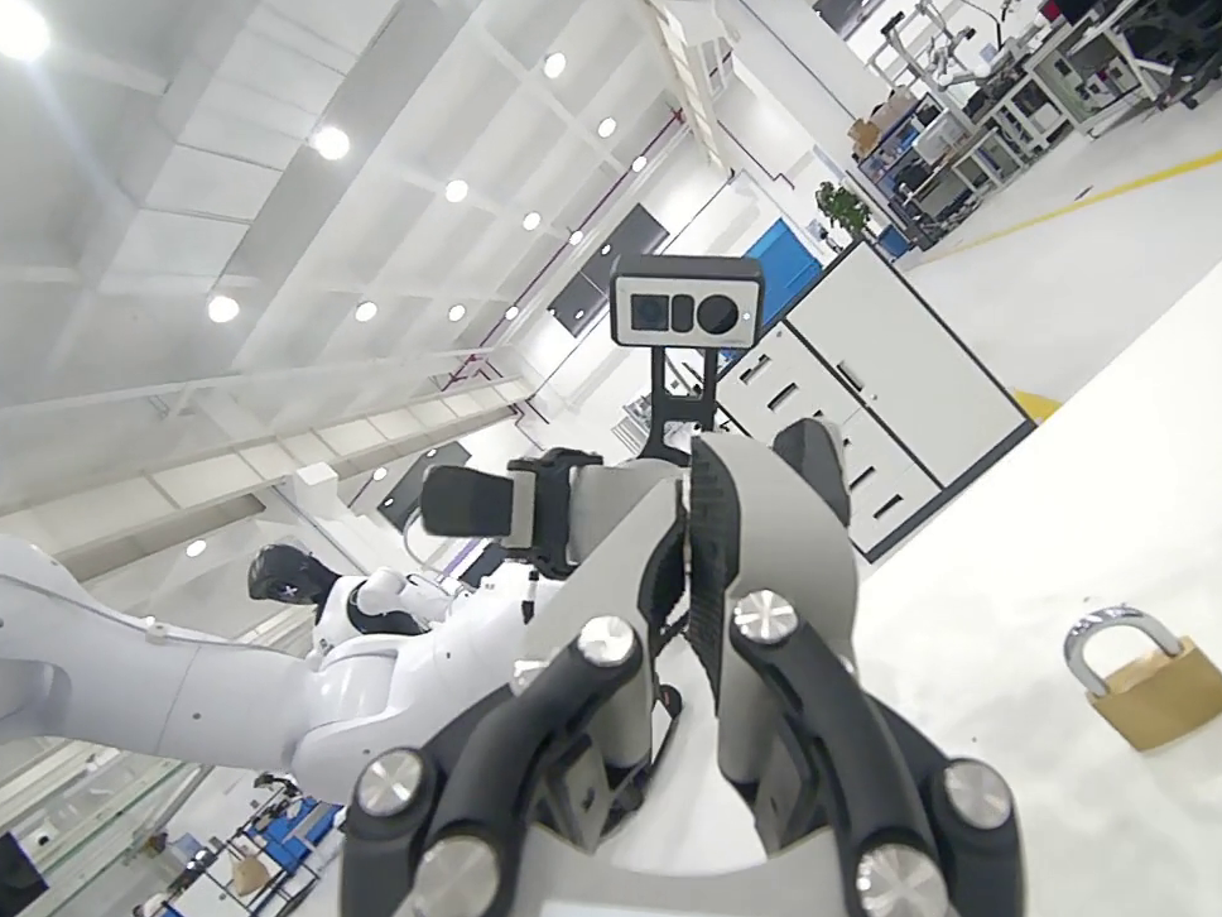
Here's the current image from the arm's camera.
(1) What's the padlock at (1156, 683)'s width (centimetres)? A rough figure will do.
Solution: ~4 centimetres
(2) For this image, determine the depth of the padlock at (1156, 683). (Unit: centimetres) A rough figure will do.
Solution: ~22 centimetres
